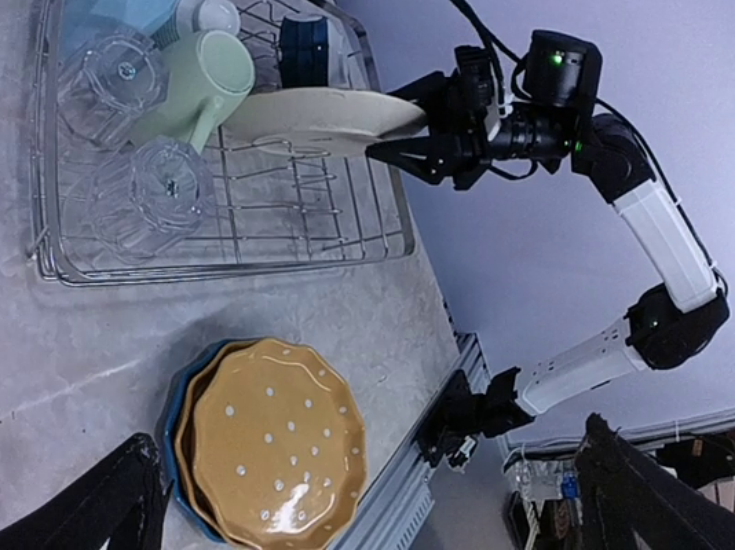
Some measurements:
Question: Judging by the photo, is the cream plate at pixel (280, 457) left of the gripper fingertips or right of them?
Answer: Left.

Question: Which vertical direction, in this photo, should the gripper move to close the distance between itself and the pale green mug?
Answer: Up.

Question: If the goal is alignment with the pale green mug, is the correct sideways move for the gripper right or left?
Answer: Left.

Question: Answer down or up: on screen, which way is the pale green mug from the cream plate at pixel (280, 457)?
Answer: Up.

